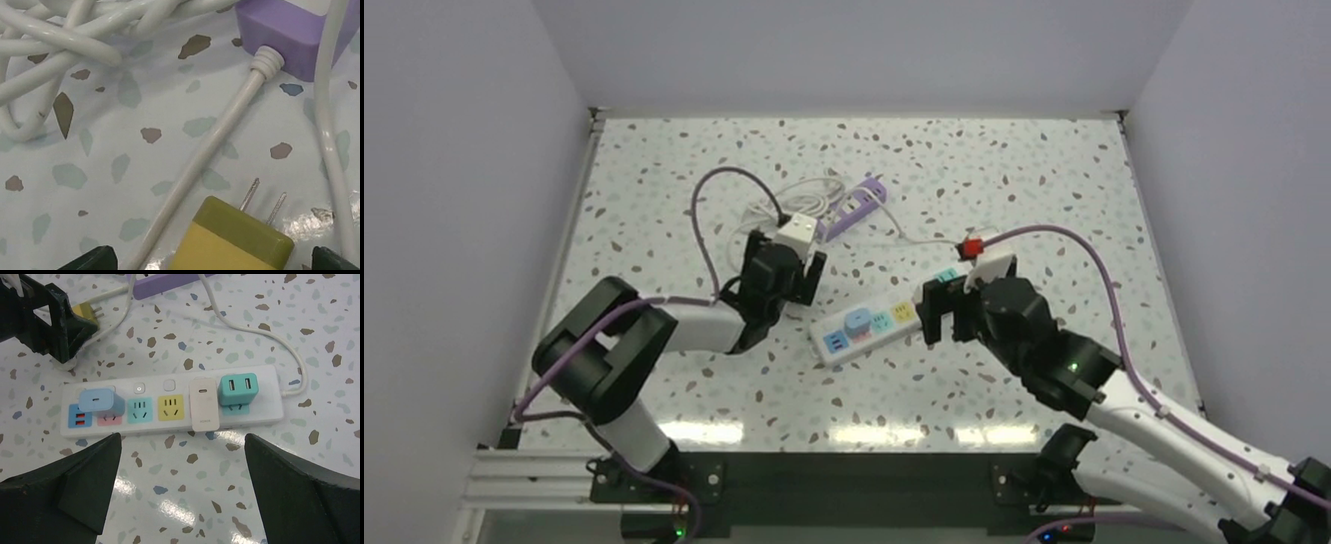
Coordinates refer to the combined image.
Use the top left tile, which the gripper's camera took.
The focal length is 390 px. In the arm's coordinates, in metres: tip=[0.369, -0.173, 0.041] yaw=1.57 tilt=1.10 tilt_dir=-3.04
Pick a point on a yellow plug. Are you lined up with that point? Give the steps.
Yellow plug: at (226, 266)
Where the gripper would land if lowered straight down: (213, 256)
Gap right in the image ≈ 0.005 m
Gap up in the image ≈ -0.004 m
Image right, in the arm's axes = (cos(yaw), sin(yaw)) = (cos(1.57), sin(1.57)) = (0.001, 1.000)
Image up, in the arm's axes = (-sin(yaw), cos(yaw)) = (-1.000, 0.001)
Move = gap right × image right + gap up × image up = 0.005 × (0.001, 1.000) + (-0.004) × (-1.000, 0.001) = (0.004, 0.005) m
Target = tip + move = (0.369, -0.173) + (0.004, 0.005) = (0.373, -0.168) m
Length of the move = √(0.004² + 0.005²) = 0.006 m
Lined up (within 0.02 m)? 0.006 < 0.02, so yes
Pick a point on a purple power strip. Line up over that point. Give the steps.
Purple power strip: at (292, 31)
Where the gripper would land if lowered straight down: (213, 256)
Gap right in the image ≈ 0.034 m
Gap up in the image ≈ 0.092 m
Image right, in the arm's axes = (cos(yaw), sin(yaw)) = (cos(1.57), sin(1.57)) = (0.001, 1.000)
Image up, in the arm's axes = (-sin(yaw), cos(yaw)) = (-1.000, 0.001)
Move = gap right × image right + gap up × image up = 0.034 × (0.001, 1.000) + 0.092 × (-1.000, 0.001) = (-0.092, 0.034) m
Target = tip + move = (0.369, -0.173) + (-0.092, 0.034) = (0.277, -0.139) m
Length of the move = √((-0.092)² + 0.034²) = 0.098 m
Lined up before the move (within 0.02 m)? 0.098 ≥ 0.02, so no
